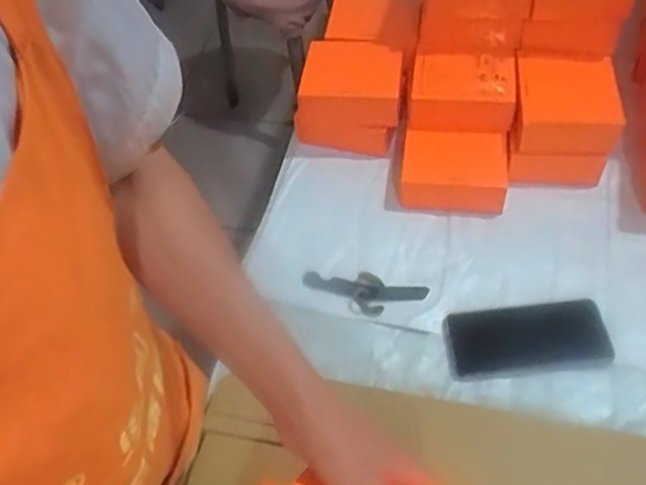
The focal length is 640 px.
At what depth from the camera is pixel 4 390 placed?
0.228m

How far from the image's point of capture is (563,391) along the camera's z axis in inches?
25.71

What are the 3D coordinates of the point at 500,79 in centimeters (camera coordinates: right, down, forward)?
(22.5, -20.7, 80.8)

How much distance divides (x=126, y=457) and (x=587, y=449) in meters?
0.425

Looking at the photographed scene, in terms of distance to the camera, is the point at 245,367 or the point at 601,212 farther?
the point at 601,212

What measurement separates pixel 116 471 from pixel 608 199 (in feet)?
2.211

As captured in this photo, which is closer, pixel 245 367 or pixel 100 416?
pixel 100 416

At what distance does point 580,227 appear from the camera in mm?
769

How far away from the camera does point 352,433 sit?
1.345 feet

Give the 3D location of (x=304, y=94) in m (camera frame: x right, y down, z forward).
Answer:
(-0.024, -0.195, 0.841)

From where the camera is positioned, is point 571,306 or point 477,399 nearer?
point 477,399

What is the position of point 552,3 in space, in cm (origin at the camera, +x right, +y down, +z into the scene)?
(27.6, -28.6, 76.4)

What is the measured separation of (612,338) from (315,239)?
0.358 meters

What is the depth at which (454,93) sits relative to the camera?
815 mm

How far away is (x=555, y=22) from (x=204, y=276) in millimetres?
590

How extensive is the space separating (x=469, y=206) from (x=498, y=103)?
13.3cm

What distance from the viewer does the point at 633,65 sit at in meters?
0.922

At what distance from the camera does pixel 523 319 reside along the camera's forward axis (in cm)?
70.9

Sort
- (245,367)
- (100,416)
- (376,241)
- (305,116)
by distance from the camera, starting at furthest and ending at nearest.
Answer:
(305,116), (376,241), (245,367), (100,416)

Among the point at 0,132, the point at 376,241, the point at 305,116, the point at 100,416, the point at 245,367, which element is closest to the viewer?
the point at 0,132

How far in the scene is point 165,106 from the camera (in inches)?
15.34

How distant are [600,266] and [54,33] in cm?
65.2

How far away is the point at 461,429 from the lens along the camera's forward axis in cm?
59.6
